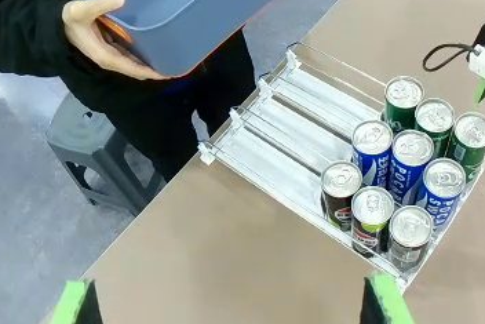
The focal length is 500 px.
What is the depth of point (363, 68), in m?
0.825
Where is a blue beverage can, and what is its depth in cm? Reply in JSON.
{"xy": [372, 135], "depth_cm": 60.0}
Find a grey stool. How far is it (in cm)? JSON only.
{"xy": [84, 141], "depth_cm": 148.3}
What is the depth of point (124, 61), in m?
0.573
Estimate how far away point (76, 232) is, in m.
1.796
